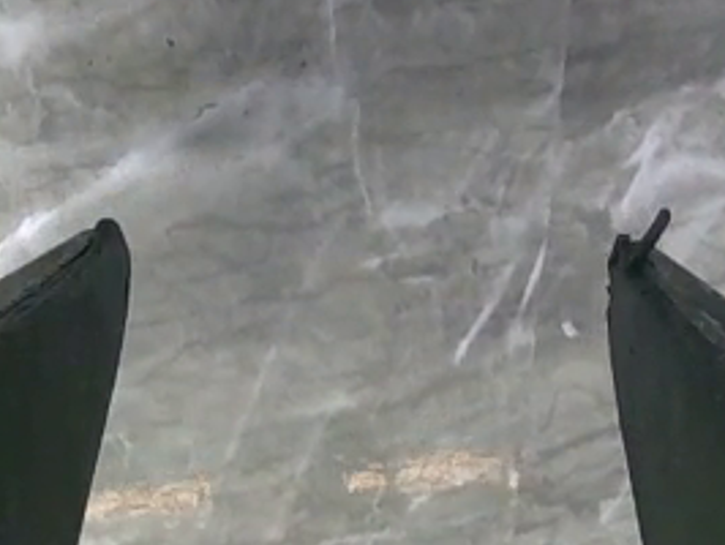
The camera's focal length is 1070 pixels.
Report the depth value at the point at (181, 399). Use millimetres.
204 millimetres.
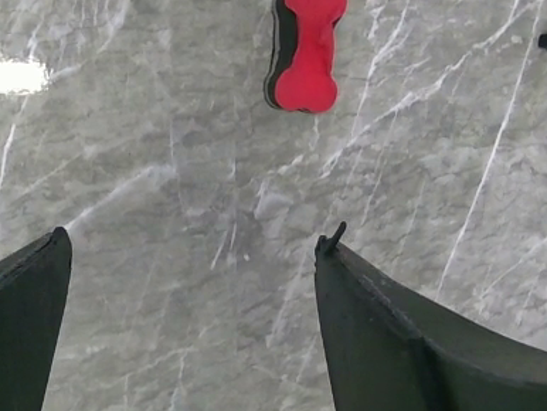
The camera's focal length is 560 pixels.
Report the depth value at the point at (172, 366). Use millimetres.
332 millimetres.
